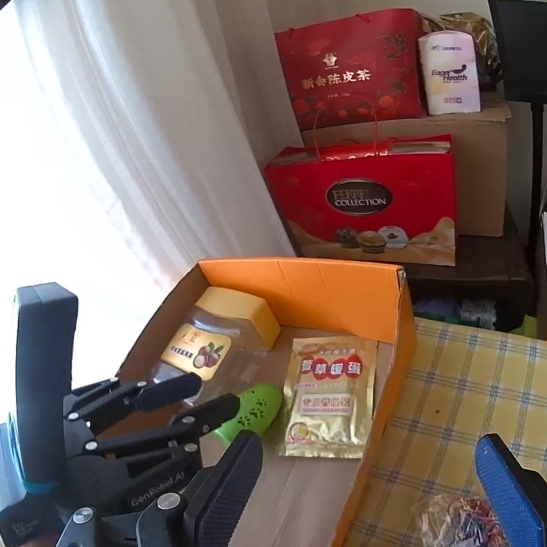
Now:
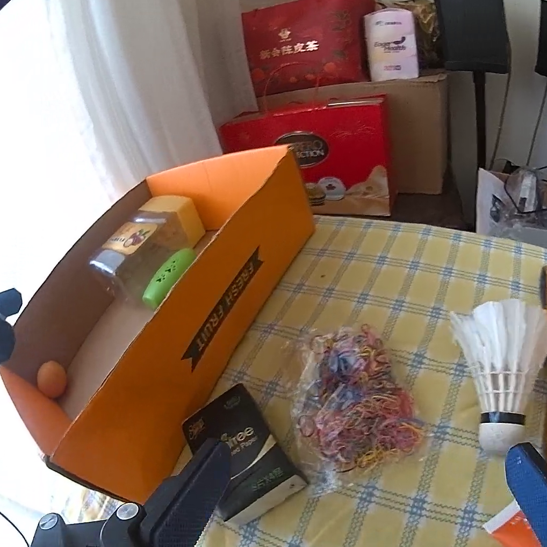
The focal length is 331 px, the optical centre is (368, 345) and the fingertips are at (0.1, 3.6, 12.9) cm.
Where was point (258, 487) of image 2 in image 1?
out of view
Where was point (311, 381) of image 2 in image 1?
[448, 541]
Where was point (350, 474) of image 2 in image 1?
out of view
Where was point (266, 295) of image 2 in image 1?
[380, 433]
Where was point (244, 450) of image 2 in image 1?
out of view
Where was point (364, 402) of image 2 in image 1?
out of view
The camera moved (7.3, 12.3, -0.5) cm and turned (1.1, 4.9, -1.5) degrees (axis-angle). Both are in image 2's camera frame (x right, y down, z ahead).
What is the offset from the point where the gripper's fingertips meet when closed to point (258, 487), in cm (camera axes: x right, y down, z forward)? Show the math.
In image 1: out of view, so can't triangulate
Estimated depth ≈ 15.5 cm
Right of the camera ≈ -5.8 cm
Down from the camera ≈ 7.4 cm
From the fingertips = (right, down, depth) - fingertips = (-5.8, 7.4, 15.5) - (0.1, 3.6, 12.9) = (-5.9, 3.8, 2.6) cm
Between the fingers? no
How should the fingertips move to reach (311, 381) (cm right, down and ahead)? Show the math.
In image 1: (448, 541)
Lens distortion: too large to triangulate
Estimated depth ≈ 21.4 cm
Right of the camera = (x - centre x) * depth / focal length = (311 - 368) * 21.4 / 331 = -3.7 cm
Down from the camera = (y - centre y) * depth / focal length = (381 - 345) * 21.4 / 331 = 2.3 cm
From the fingertips = (right, down, depth) - fingertips = (-3.7, 2.3, 21.4) - (0.1, 3.6, 12.9) = (-3.8, -1.3, 8.5) cm
Between the fingers? no
